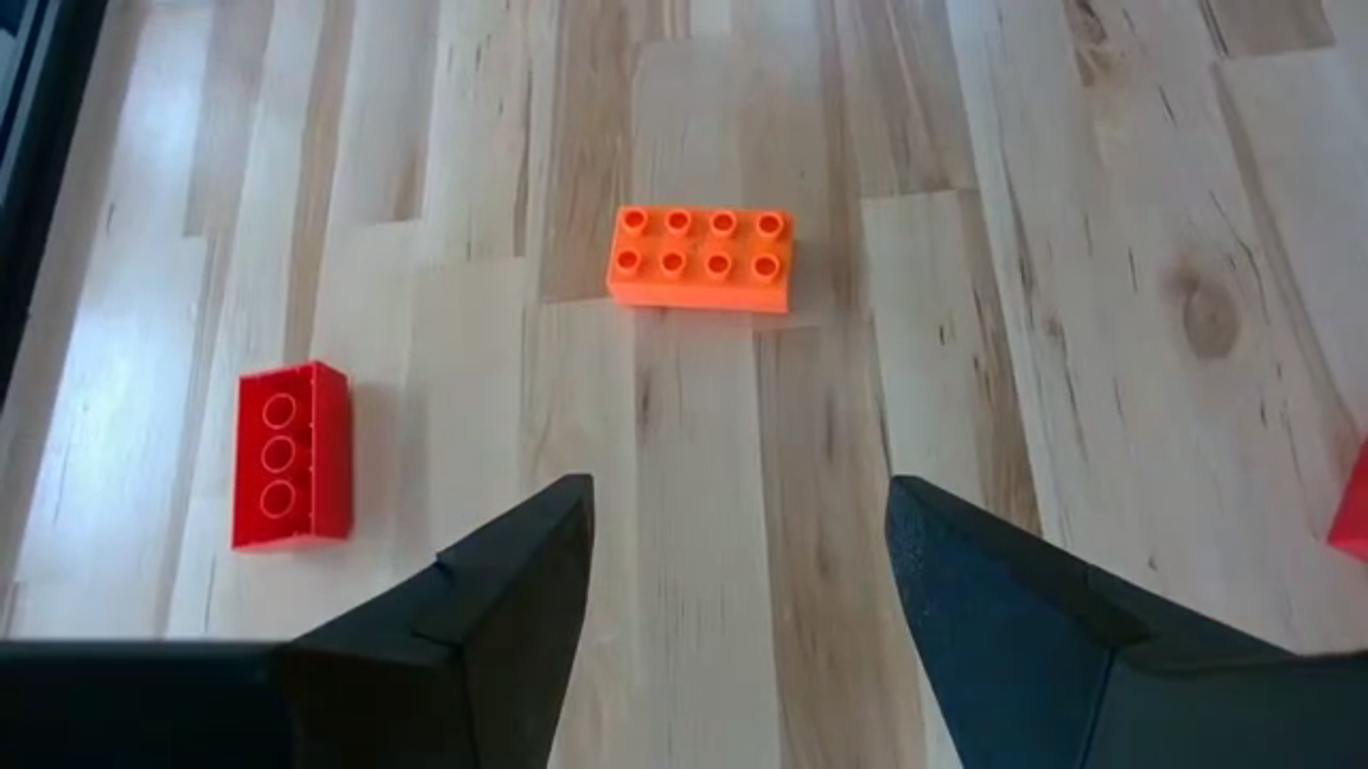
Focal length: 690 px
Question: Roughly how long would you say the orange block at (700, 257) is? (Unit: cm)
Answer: Roughly 6.4 cm.

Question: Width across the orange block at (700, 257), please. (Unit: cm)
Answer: Roughly 3.6 cm.

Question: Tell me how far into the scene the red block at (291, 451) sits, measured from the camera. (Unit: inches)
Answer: Roughly 9.8 in.

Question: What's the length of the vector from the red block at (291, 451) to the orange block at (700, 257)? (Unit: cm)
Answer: Roughly 16.3 cm.

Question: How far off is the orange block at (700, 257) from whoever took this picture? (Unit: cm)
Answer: Roughly 24.3 cm.

